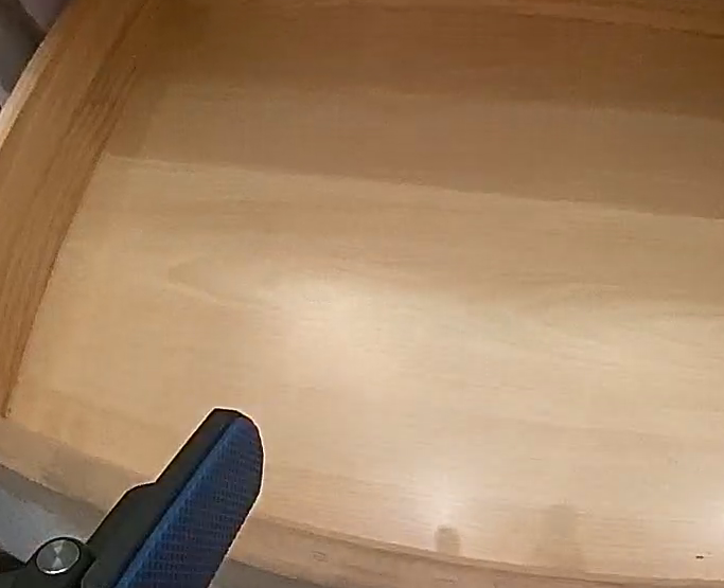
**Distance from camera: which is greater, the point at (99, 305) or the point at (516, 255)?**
point at (99, 305)

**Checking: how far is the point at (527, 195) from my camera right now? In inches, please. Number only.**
11.3

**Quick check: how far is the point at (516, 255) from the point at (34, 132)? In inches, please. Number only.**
9.9

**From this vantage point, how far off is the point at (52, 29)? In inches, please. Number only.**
12.3

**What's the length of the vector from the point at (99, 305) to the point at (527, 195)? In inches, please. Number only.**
8.7

